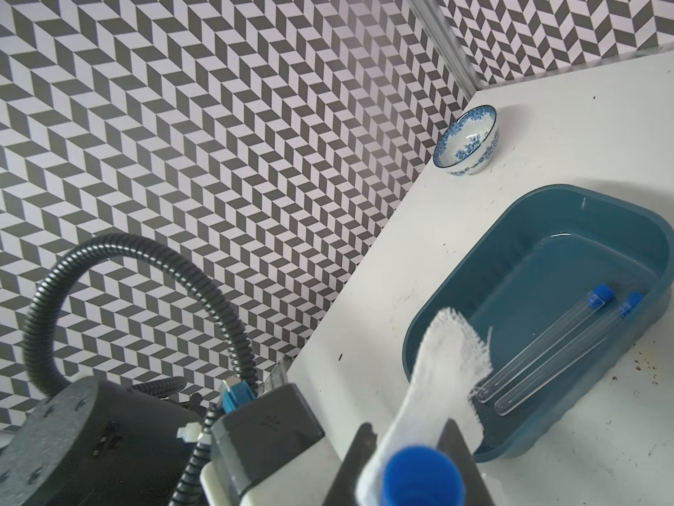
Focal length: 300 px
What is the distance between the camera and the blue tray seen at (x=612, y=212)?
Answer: 229 mm
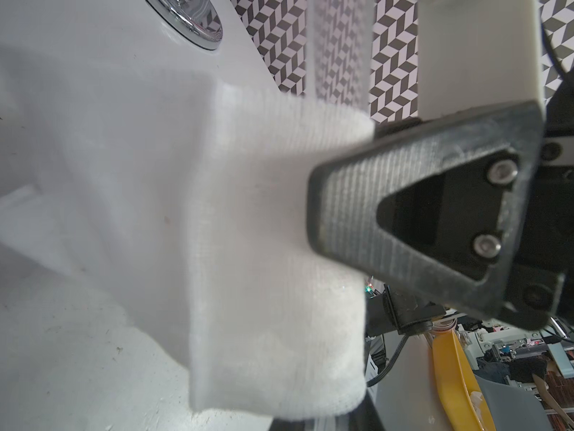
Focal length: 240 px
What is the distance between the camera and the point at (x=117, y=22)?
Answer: 310 mm
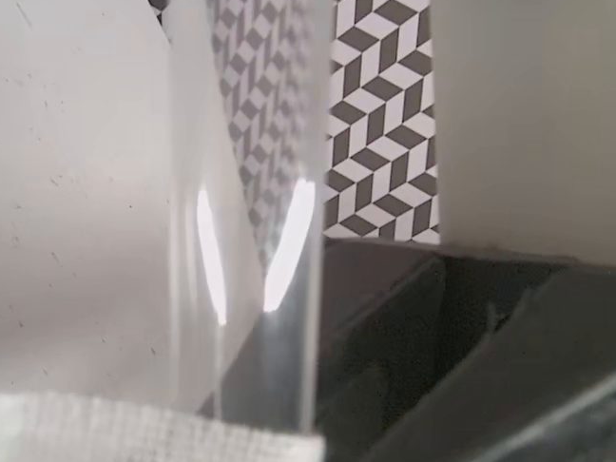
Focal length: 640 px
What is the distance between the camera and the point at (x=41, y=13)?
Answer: 450 mm
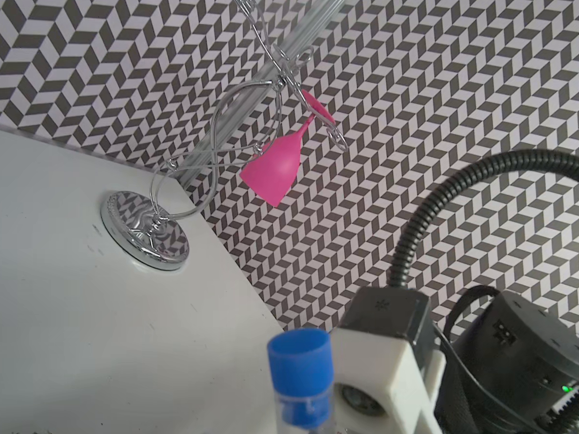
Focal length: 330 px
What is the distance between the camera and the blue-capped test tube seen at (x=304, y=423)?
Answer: 65 mm
